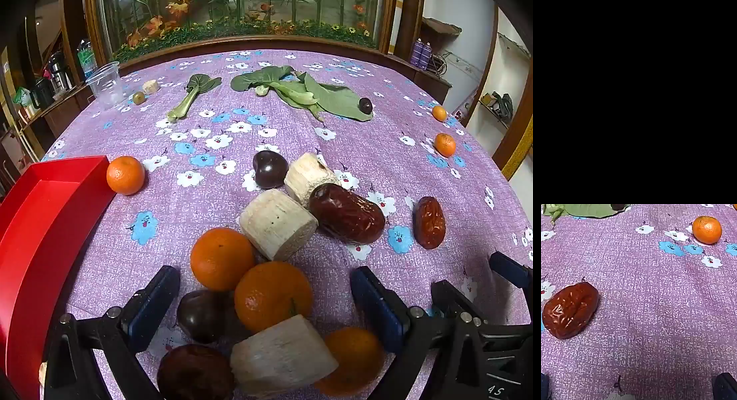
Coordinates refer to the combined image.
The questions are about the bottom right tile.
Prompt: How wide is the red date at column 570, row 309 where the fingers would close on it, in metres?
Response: 0.029

